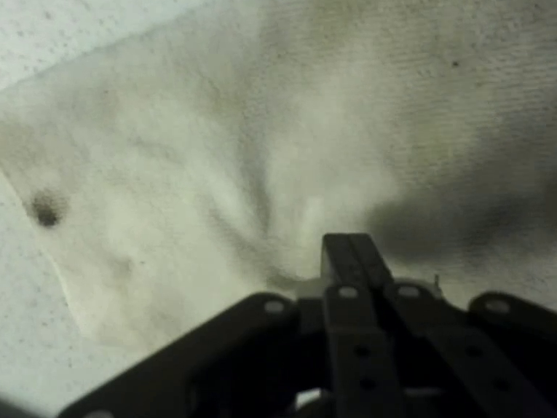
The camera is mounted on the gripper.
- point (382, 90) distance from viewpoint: 171 mm
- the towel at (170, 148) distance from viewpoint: 195 mm
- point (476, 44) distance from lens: 159 mm
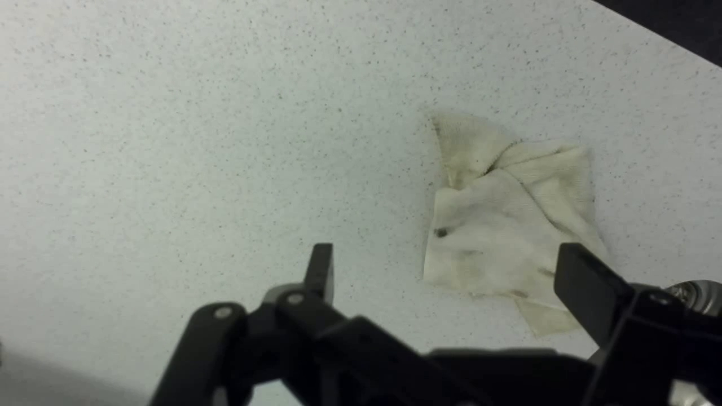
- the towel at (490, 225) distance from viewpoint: 361 mm
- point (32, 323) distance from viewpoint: 474 mm
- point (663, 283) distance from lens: 396 mm
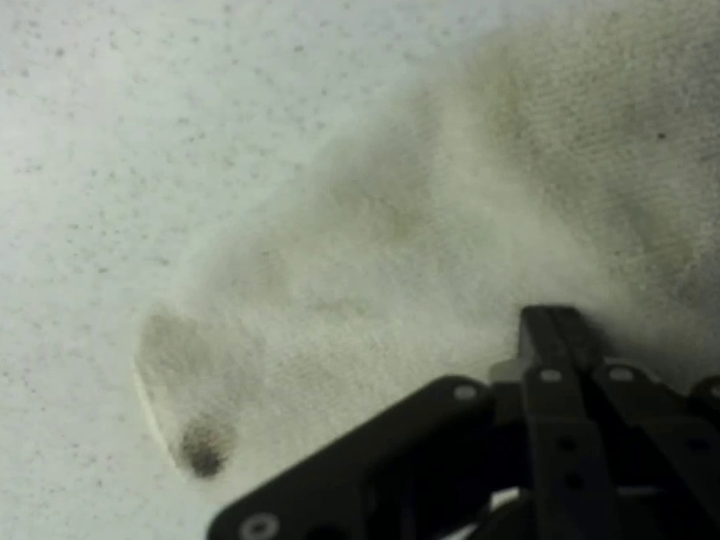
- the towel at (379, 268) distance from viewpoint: 173 mm
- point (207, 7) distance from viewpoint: 162 mm
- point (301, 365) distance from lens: 192 mm
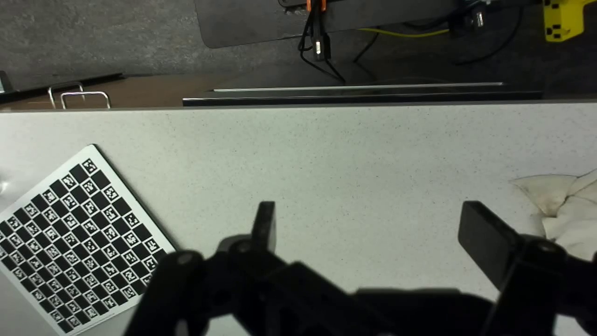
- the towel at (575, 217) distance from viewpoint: 502 mm
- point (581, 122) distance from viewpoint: 477 mm
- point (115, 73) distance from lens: 1488 mm
